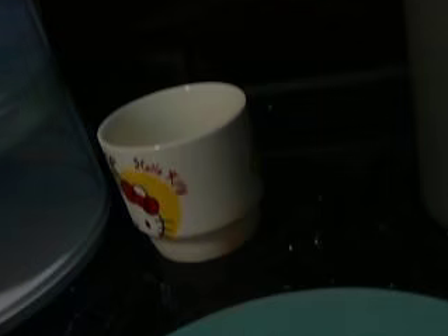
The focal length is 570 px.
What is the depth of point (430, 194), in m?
0.329
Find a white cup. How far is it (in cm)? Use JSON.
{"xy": [179, 144], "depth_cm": 30.4}
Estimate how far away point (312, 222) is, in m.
0.365
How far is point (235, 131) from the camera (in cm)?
32.0
